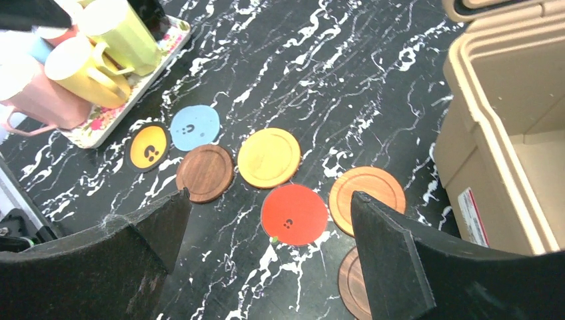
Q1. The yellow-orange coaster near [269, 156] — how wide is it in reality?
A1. about 8.9 cm

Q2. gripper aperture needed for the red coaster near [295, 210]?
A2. about 8.5 cm

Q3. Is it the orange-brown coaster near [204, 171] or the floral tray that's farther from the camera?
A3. the floral tray

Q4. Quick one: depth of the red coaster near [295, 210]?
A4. about 36.8 cm

